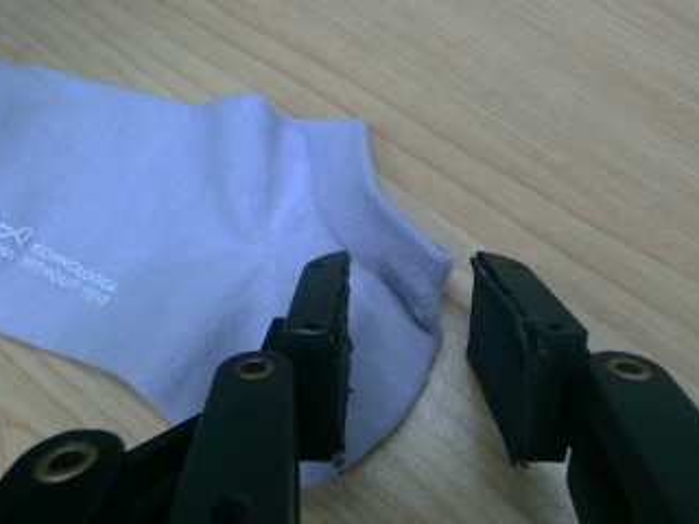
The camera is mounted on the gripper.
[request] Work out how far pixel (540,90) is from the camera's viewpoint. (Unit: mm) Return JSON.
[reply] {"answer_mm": 140}
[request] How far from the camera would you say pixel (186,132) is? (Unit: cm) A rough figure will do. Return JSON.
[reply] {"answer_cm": 14}
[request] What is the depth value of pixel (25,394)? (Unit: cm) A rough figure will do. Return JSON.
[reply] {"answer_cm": 12}
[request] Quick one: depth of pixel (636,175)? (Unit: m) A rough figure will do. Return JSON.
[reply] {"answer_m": 0.12}
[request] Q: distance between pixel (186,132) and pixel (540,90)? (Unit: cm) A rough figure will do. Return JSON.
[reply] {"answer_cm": 11}
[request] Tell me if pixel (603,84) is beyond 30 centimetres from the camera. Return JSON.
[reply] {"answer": false}
